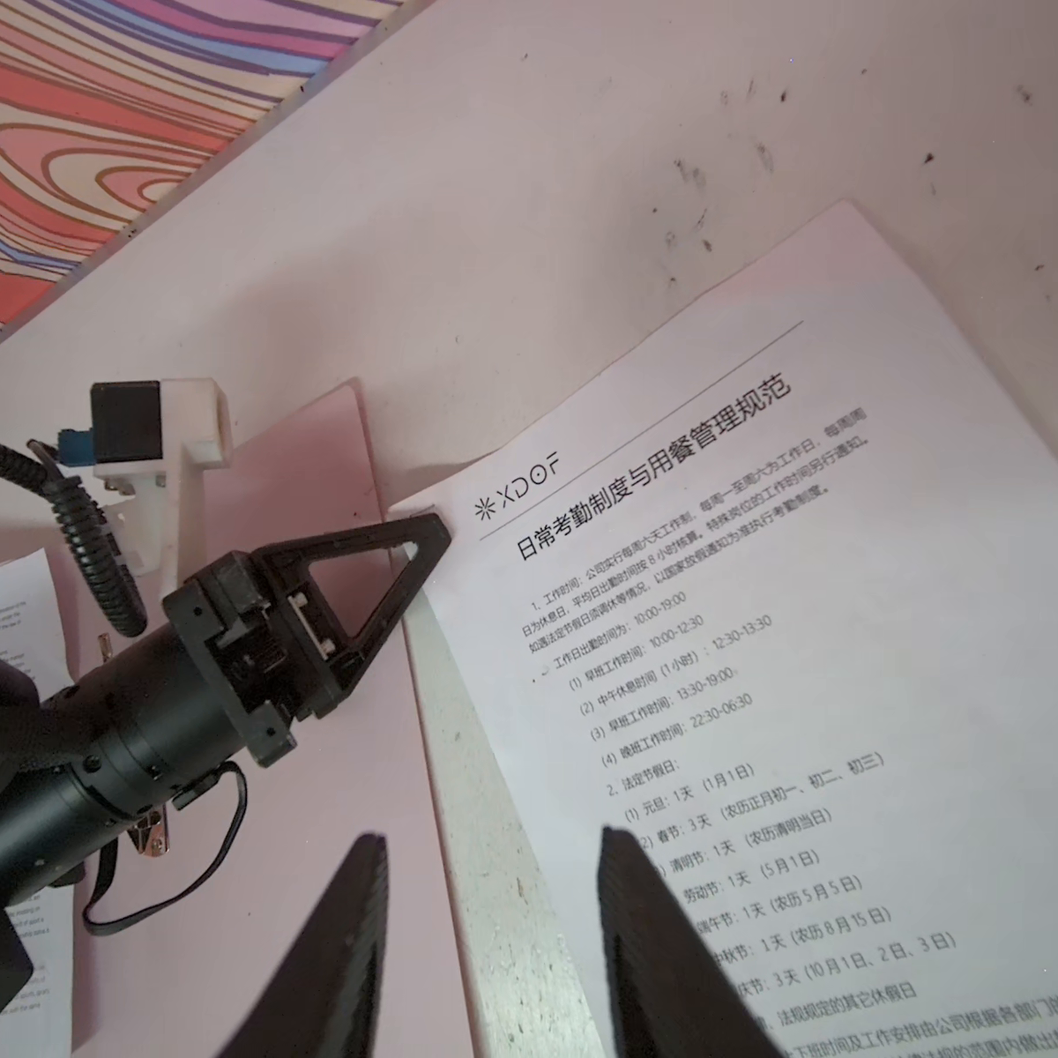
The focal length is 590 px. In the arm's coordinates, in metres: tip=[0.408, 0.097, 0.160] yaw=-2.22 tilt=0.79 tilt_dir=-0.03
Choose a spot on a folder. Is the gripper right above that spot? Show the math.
Folder: at (311, 777)
Spot straight below the gripper: (682, 727)
Gap right in the picture ~ -0.188 m
Gap up in the picture ~ -0.036 m
Picture right, in the arm's axes = (cos(yaw), sin(yaw)) = (cos(-2.22), sin(-2.22)) = (-0.605, -0.797)
Picture up, in the arm's axes = (-sin(yaw), cos(yaw)) = (0.797, -0.605)
Move = gap right * picture right + gap up * picture up = -0.188 * (-0.605, -0.797) + (-0.036) * (0.797, -0.605) = (0.085, 0.172) m
Goal = tip + move = (0.408, 0.097) + (0.085, 0.172) = (0.493, 0.269) m
Distance to move = sqrt(0.085**2 + 0.172**2) = 0.192 m
Lined up (within 0.02 m)? 0.192 >= 0.02, so no
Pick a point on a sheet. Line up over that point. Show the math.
Sheet: at (860, 641)
Spot straight below the gripper: (682, 727)
Gap right in the picture ~ 0.059 m
Gap up in the picture ~ 0.030 m
Picture right, in the arm's axes = (cos(yaw), sin(yaw)) = (cos(-2.22), sin(-2.22)) = (-0.605, -0.797)
Picture up, in the arm's axes = (-sin(yaw), cos(yaw)) = (0.797, -0.605)
Move = gap right * picture right + gap up * picture up = 0.059 * (-0.605, -0.797) + 0.030 * (0.797, -0.605) = (-0.012, -0.065) m
Goal = tip + move = (0.408, 0.097) + (-0.012, -0.065) = (0.396, 0.032) m
Distance to move = sqrt((-0.012)**2 + (-0.065)**2) = 0.066 m
Already lined up (within 0.02 m)? 0.066 >= 0.02, so no
